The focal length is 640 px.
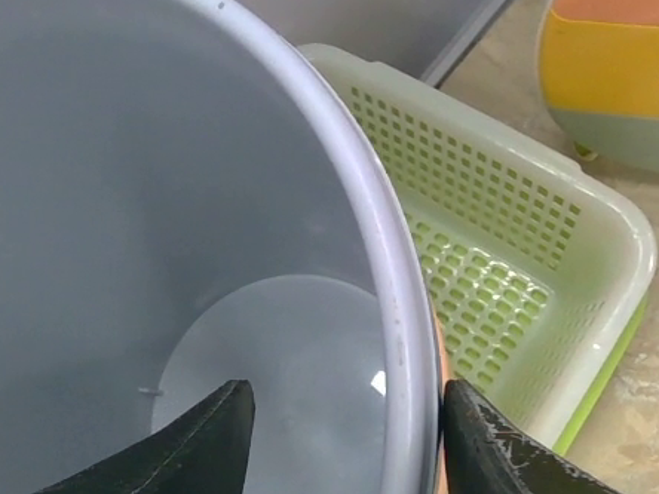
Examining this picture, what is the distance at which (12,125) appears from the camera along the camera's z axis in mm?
223

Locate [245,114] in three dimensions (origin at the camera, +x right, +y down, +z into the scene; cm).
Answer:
(-2.5, -4.0, 20.2)

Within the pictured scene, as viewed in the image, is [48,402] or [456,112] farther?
[456,112]

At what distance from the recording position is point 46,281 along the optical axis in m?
0.255

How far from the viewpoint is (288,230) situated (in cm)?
24.6

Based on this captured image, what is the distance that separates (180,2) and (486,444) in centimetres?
13.0

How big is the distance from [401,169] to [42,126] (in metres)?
0.266

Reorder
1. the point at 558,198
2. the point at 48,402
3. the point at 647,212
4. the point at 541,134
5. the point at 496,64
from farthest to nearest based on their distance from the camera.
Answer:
the point at 496,64, the point at 541,134, the point at 647,212, the point at 558,198, the point at 48,402

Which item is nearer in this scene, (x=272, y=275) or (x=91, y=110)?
(x=91, y=110)

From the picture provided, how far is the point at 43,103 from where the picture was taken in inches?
8.57

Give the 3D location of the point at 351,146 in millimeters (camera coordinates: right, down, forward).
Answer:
(5, -22, 141)

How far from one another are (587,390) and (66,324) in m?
0.245

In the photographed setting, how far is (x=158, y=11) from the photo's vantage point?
17.6 cm

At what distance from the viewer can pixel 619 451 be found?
388 mm

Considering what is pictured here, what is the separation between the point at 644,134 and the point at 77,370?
328 mm

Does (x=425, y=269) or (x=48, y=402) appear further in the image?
(x=425, y=269)

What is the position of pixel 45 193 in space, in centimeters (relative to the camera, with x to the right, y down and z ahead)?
(-10.2, -1.9, 24.1)

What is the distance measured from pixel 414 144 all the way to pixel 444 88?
11.9 cm

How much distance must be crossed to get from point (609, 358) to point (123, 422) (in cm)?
24.2

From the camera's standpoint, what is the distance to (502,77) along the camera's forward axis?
0.497m

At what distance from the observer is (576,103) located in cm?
35.7

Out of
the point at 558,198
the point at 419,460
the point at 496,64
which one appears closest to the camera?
the point at 419,460

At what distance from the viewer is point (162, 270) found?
26.8 centimetres
